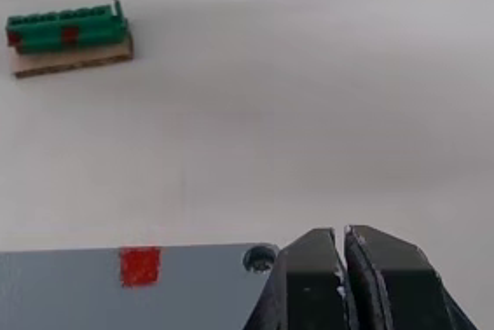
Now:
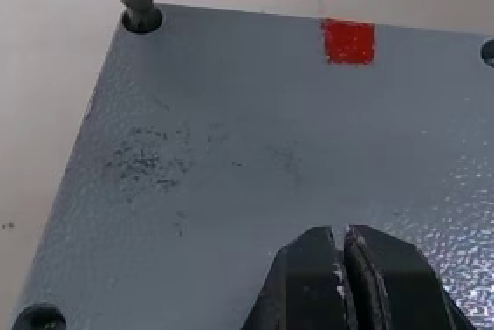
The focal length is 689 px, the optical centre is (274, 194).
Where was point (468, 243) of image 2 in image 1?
out of view
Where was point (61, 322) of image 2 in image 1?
out of view
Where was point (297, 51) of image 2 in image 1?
[98, 282]
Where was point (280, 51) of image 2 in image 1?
[84, 284]
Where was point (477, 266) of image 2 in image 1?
out of view
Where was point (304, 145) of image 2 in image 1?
out of view
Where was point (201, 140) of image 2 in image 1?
out of view
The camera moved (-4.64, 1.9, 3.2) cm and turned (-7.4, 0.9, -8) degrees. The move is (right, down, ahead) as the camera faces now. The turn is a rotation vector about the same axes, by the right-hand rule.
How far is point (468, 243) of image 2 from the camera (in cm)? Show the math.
Match in image 1: out of view, so can't triangulate
Depth: about 10.3 cm
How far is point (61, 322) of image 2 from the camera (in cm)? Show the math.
Match in image 1: out of view, so can't triangulate
Depth: about 9.8 cm
